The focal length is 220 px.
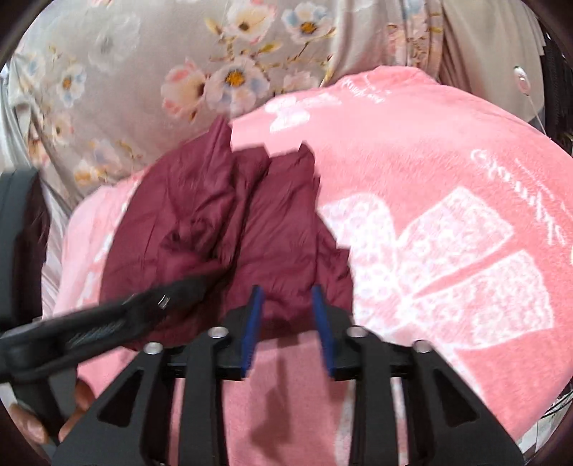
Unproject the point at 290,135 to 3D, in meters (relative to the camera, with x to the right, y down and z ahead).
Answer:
(0.008, -0.207, 0.443)

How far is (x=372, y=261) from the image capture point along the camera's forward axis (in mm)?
185

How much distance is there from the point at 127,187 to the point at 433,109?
1.007m

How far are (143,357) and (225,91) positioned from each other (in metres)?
0.772

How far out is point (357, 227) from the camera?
21.5 cm

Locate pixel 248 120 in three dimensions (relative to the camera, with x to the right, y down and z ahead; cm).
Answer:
(-12.3, -35.8, 63.4)

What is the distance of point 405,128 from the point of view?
31.9 cm

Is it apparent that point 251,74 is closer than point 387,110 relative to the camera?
No

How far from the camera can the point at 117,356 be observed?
19.2 cm

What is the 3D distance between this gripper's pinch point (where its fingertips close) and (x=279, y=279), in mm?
50

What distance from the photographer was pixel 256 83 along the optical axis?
616mm

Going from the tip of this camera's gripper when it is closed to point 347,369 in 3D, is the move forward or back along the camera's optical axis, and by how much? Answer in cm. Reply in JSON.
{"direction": "back", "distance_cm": 6.6}

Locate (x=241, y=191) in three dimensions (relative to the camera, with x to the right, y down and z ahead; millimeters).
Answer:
(-49, -44, 232)

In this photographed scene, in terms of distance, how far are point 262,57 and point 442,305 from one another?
0.769m

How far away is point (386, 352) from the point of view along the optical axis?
2.44 inches

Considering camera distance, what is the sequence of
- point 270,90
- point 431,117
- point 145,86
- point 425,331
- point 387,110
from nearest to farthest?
1. point 425,331
2. point 431,117
3. point 387,110
4. point 145,86
5. point 270,90

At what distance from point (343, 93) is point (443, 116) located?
1.183 feet

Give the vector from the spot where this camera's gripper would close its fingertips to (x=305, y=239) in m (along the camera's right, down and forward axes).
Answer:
(0.016, -0.030, 0.068)

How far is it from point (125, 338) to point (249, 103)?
78.3 cm

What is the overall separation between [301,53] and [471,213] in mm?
699

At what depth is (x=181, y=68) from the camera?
1.583 feet

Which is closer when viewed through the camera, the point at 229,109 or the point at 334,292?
the point at 334,292

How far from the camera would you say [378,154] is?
0.949 ft

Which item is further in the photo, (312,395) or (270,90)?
(270,90)

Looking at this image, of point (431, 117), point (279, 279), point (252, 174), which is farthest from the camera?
point (431, 117)

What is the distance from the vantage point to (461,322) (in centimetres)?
11.8

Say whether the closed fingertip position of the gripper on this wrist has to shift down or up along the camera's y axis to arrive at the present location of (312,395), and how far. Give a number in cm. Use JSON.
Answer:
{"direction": "down", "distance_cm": 8.3}
